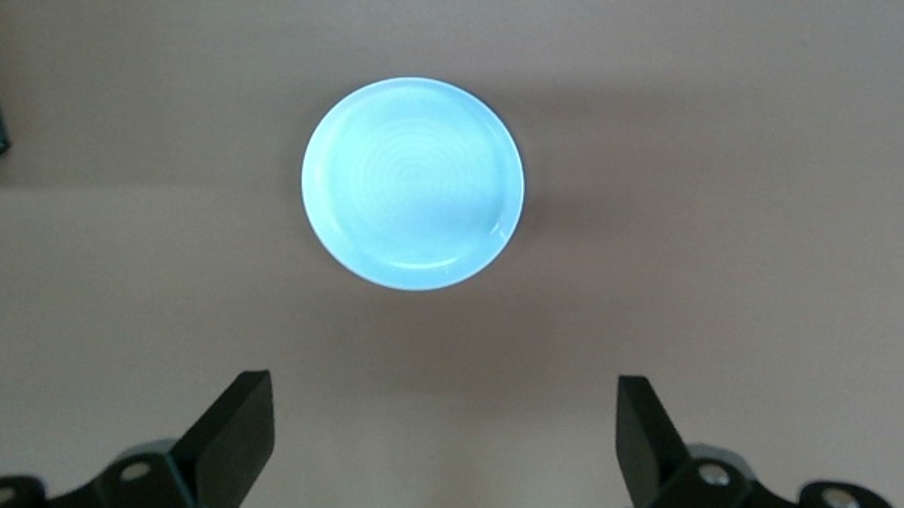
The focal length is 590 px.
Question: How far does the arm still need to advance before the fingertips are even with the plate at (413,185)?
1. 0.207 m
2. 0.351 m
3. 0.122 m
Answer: 2.

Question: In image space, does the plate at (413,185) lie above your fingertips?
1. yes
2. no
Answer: 1.

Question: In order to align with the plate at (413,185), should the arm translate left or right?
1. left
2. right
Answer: 1.

